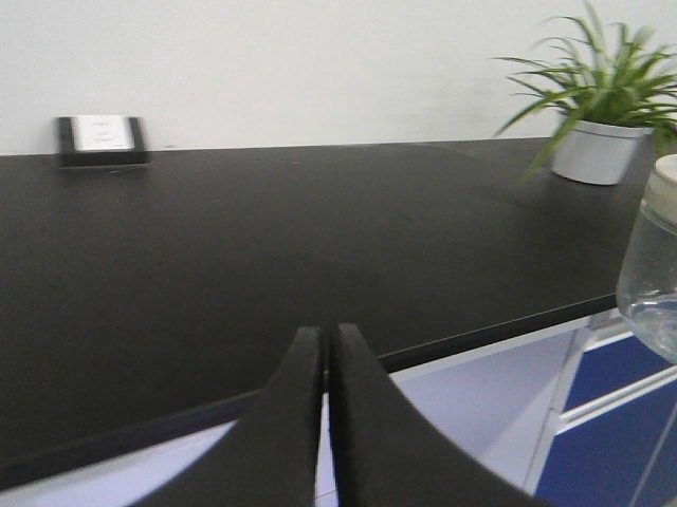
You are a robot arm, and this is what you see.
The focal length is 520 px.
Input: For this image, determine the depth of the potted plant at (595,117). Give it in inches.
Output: Close to 41.8 in.
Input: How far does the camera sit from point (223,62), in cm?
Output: 103.7 cm from the camera.
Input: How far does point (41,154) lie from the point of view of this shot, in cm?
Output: I'd estimate 93.9 cm.
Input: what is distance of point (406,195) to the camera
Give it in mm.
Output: Estimated at 933 mm.
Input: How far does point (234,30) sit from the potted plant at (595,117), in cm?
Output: Somewhere around 74.4 cm.
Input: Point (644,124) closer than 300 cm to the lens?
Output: yes
